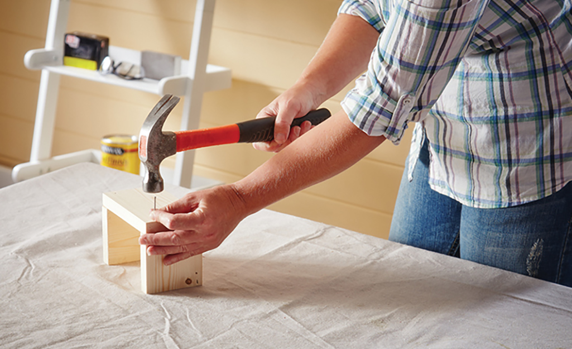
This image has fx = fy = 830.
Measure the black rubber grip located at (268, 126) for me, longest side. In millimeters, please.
155 mm.
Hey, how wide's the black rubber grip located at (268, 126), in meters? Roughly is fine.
0.03 m.
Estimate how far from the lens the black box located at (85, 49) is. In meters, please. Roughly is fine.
2.10 m.
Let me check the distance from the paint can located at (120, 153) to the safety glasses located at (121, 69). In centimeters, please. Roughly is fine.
21 cm.
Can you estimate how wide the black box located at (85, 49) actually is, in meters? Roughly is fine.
0.11 m.
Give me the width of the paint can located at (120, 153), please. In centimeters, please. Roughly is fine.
10 cm.
